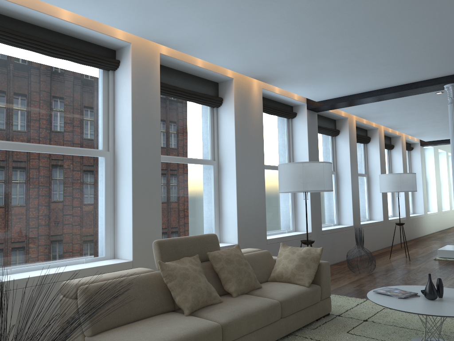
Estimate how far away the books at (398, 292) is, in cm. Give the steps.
Edges: (373, 291), (417, 295)
Real size ~ 40.2 cm
Apparent size = sqrt((417 - 373)**2 + (295 - 291)**2) = 44 px
Focal length ~ 390 px
Depth = focal length * real size / apparent size = 390 * 40.2 / 44 = 356.3 cm
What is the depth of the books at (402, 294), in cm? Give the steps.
Edges: (390, 289), (418, 295)
Real size ~ 25.6 cm
Apparent size = sqrt((418 - 390)**2 + (295 - 289)**2) = 29 px
Depth = focal length * real size / apparent size = 390 * 25.6 / 29 = 344.3 cm
